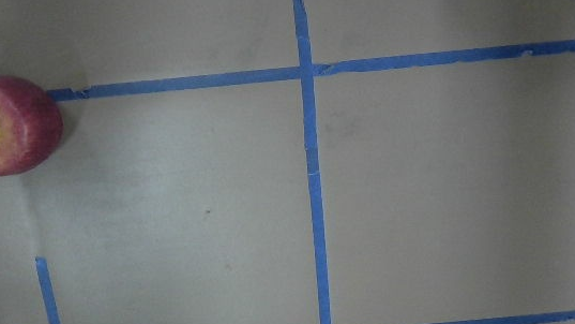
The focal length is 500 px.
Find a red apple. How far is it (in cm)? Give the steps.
Location: (2, 122)
Edge pixels: (3, 76), (3, 175)
Size in pixels = 175 - 76 = 99 px
Real size ≈ 7.0 cm
Distance from the camera = focal length · real size / size in pixels = 500 · 7.0 / 99 = 35.4 cm
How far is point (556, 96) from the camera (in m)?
0.40
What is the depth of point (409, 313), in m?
0.45
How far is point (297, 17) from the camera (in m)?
0.39
